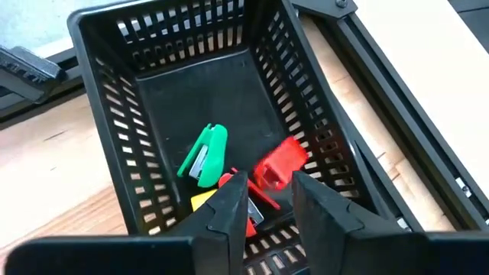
Prompt: how far is the green stapler at (207, 153) away from the gripper tips
Tell me briefly.
Response: Roughly 5.5 centimeters.

Prompt: How far above or below the gripper's pointing line is the black basket at (138, 130) in the wrist camera image? Tell me briefly.
Response: The black basket at (138, 130) is 1.0 centimeters up.

Prompt: How far is the red stapler at (280, 162) in front of your fingers, counting only the direction they point? Tell me briefly.
Response: Estimated 3.8 centimeters.

Prompt: Looking at the image, how far left or right of the fingertips is the black basket at (138, 130)? Tell me briefly.
Response: Estimate: 7.4 centimeters to the left.

